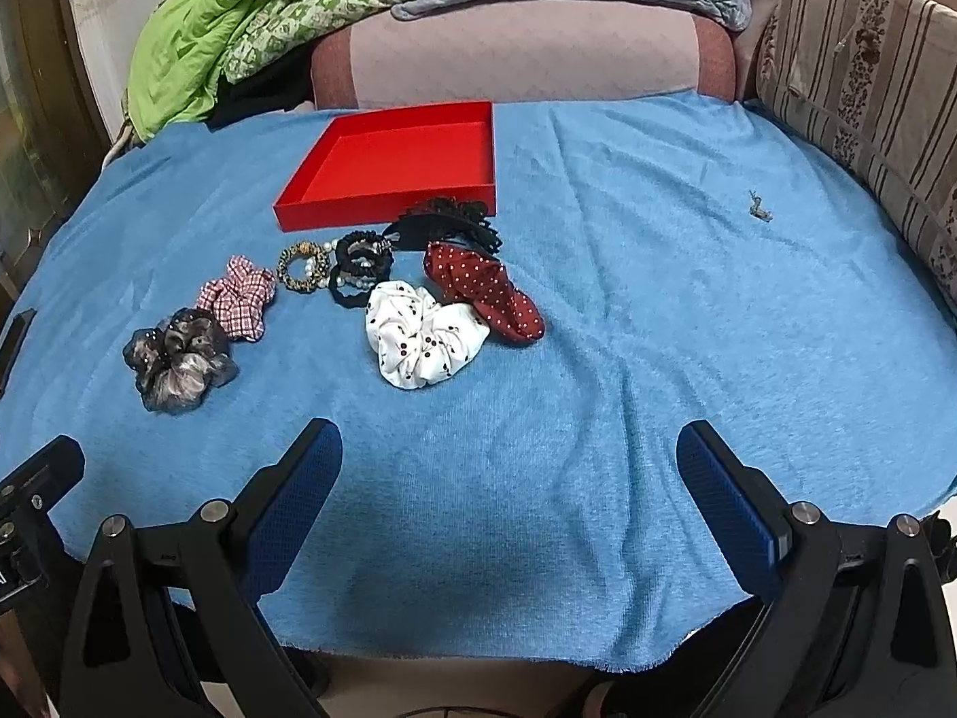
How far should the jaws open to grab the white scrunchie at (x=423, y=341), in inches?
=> about 2.8 in
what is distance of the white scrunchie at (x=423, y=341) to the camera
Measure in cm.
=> about 24.9 cm
